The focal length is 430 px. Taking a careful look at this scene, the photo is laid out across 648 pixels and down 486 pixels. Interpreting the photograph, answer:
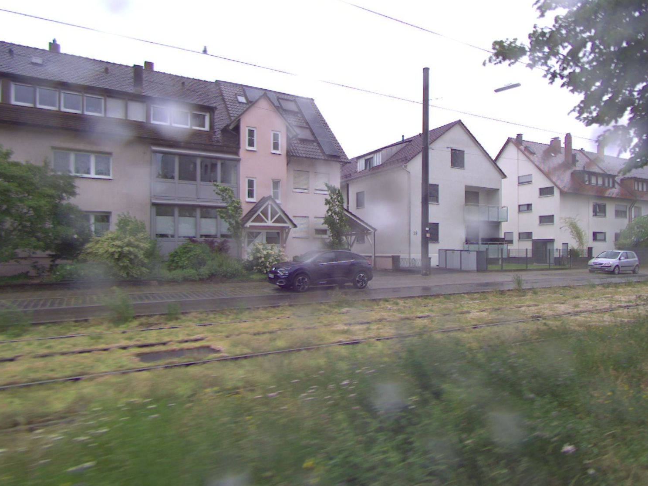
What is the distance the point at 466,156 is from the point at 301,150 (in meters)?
14.9

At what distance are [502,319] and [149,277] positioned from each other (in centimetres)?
1404

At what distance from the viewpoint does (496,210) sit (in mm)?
34375

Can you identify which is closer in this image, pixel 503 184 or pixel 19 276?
pixel 19 276

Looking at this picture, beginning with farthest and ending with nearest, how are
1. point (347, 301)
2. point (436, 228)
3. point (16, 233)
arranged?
1. point (436, 228)
2. point (16, 233)
3. point (347, 301)

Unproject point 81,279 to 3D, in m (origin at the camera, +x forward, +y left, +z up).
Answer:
(16.61, 9.16, -1.34)

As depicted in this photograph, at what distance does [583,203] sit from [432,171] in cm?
1869

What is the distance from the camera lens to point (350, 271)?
17335mm

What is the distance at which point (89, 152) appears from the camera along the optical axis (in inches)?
837

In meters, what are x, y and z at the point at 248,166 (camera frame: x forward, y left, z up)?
(24.01, 4.15, 4.10)

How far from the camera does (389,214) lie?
3229 cm

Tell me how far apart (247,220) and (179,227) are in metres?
3.42

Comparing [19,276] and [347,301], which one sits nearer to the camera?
[347,301]

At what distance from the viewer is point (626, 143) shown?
495cm

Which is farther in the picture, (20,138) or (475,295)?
(20,138)

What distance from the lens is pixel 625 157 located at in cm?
482

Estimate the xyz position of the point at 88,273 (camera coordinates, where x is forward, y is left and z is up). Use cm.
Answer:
(1710, 915, -115)

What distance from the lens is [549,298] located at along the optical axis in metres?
12.5

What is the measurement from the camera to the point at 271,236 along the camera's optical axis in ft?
85.4

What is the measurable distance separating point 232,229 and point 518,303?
44.2 ft

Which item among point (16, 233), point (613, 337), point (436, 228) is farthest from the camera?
point (436, 228)

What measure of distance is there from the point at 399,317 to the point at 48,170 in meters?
18.6

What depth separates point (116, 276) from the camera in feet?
56.5
